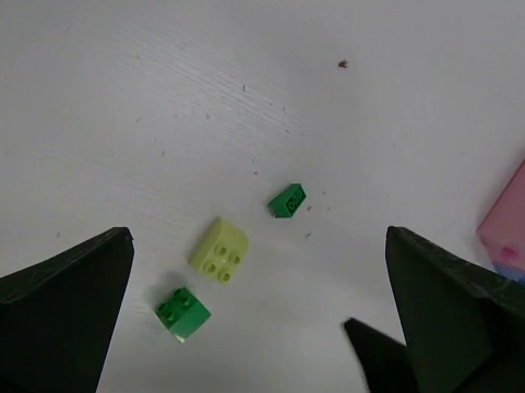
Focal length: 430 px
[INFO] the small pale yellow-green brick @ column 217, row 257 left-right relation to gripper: left
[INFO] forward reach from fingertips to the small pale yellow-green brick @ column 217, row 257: 9.3 centimeters
